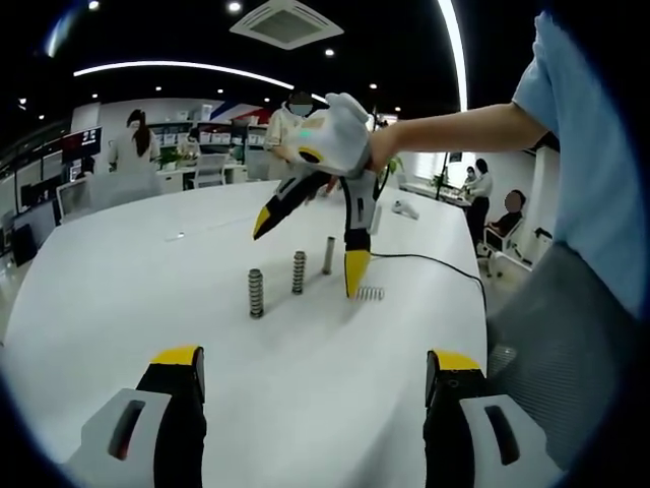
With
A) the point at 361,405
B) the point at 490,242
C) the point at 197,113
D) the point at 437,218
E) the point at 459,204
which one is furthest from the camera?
the point at 197,113

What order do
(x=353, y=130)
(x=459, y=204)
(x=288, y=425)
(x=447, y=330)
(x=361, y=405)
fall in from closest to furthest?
(x=288, y=425), (x=361, y=405), (x=353, y=130), (x=447, y=330), (x=459, y=204)

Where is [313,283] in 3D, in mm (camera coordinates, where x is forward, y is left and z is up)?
(308, 9, -44)

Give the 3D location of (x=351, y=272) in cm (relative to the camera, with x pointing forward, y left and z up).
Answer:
(21.5, -3.3, -2.1)

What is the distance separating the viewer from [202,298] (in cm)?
24.1

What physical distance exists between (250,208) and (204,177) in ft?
8.420

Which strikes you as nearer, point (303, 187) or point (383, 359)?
point (383, 359)

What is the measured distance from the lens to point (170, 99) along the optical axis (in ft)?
10.744

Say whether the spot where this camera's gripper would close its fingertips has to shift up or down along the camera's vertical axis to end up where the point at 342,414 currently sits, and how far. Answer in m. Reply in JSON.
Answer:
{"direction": "down", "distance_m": 0.070}

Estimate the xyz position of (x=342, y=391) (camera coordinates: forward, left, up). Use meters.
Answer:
(0.155, -0.020, -0.119)

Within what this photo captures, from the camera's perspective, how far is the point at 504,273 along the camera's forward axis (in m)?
2.189

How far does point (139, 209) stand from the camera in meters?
0.564

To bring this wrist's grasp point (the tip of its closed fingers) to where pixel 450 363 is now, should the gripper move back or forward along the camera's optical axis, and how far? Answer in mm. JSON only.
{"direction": "back", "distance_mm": 35}

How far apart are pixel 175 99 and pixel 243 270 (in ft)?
19.767

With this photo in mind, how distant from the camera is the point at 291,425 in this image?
0.400ft

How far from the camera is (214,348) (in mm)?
177

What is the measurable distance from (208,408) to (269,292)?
172mm

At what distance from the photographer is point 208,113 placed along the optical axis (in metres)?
4.244

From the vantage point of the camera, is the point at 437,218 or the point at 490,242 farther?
the point at 490,242

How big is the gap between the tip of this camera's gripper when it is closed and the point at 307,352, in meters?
0.088

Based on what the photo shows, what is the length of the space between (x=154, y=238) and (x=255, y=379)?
404 mm

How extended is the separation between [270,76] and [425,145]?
498.4 centimetres

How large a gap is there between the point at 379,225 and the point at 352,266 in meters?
0.459

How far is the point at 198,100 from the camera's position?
3861mm

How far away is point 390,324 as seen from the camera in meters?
0.240

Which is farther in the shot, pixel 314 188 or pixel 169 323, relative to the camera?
pixel 314 188

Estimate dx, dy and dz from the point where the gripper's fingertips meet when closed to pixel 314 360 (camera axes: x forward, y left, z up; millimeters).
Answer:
(70, 9, -43)
